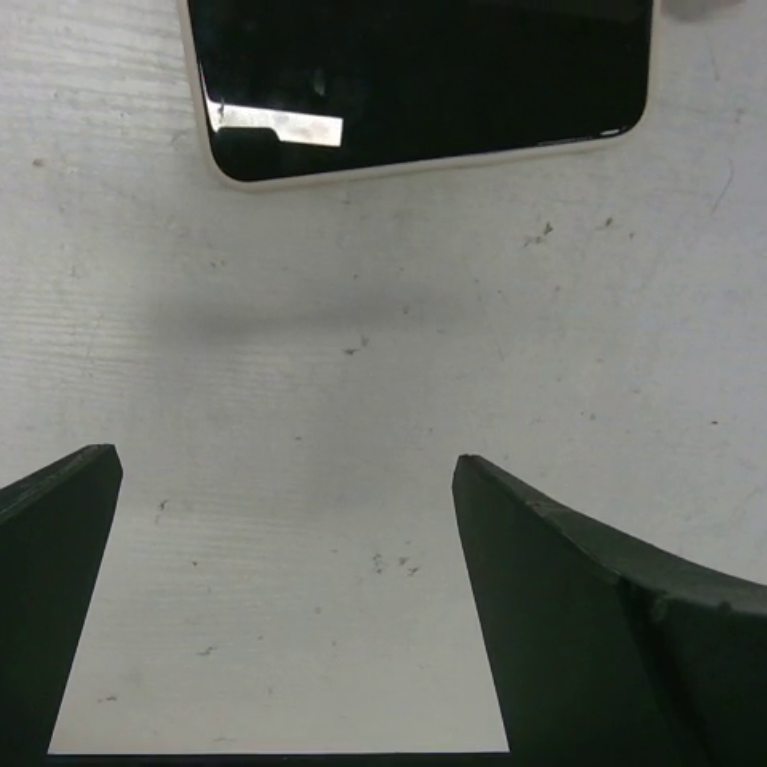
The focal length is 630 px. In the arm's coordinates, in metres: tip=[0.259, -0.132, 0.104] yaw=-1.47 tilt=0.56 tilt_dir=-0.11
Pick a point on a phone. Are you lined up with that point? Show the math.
Phone: pixel (310, 88)
Going straight down, the gripper lands at: (264, 356)
Gap right in the picture ≈ 0.016 m
Gap up in the picture ≈ 0.090 m
Picture right, in the arm's axes = (cos(yaw), sin(yaw)) = (cos(-1.47), sin(-1.47)) = (0.101, -0.995)
Picture up, in the arm's axes = (-sin(yaw), cos(yaw)) = (0.995, 0.101)
Move = gap right × picture right + gap up × picture up = 0.016 × (0.101, -0.995) + 0.090 × (0.995, 0.101) = (0.091, -0.007) m
New position = tip + move = (0.259, -0.132) + (0.091, -0.007) = (0.350, -0.139) m
Length of the move = √(0.091² + (-0.007)²) = 0.091 m
Lined up (within 0.02 m)? 0.091 ≥ 0.02, so no
